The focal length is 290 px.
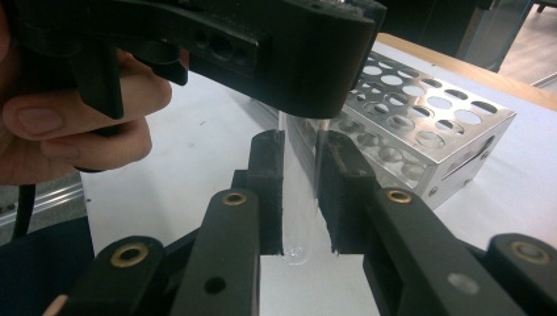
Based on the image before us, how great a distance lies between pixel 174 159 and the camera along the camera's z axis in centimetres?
28.4

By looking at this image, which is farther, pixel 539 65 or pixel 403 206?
pixel 539 65

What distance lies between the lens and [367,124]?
0.688 feet

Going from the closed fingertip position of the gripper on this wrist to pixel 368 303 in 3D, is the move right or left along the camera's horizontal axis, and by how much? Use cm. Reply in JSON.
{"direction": "right", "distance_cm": 4.9}

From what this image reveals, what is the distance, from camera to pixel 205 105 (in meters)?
0.358

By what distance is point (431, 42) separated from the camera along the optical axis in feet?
4.256

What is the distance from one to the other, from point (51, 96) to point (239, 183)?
0.079m

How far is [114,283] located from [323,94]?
56 mm

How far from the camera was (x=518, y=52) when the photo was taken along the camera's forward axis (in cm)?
218.9

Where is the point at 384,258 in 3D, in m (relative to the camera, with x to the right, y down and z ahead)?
(0.027, 0.025, 0.071)

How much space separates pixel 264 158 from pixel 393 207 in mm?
38

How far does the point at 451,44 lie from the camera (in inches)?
50.80

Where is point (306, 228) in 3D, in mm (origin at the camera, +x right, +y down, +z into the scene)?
(10, 24, 99)

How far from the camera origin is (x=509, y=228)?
223mm

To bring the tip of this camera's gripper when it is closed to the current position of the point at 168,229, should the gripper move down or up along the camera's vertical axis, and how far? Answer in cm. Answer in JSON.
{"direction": "down", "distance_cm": 5.0}

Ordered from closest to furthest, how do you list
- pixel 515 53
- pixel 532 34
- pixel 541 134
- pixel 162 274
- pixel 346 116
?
pixel 162 274, pixel 346 116, pixel 541 134, pixel 515 53, pixel 532 34

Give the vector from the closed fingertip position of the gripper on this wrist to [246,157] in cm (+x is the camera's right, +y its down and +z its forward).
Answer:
(-4.1, -0.7, 17.5)

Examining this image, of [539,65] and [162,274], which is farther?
[539,65]

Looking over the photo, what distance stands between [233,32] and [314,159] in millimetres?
43

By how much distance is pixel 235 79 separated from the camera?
74 millimetres

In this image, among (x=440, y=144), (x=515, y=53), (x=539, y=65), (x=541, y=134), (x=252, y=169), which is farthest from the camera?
(x=515, y=53)

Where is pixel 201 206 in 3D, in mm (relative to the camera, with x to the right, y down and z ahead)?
(-65, 41, 241)

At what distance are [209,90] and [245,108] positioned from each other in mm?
70

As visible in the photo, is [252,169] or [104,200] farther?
[104,200]

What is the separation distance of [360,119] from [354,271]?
11.0 centimetres

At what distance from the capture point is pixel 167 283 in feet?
0.199

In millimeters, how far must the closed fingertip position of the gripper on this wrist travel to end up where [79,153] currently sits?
95
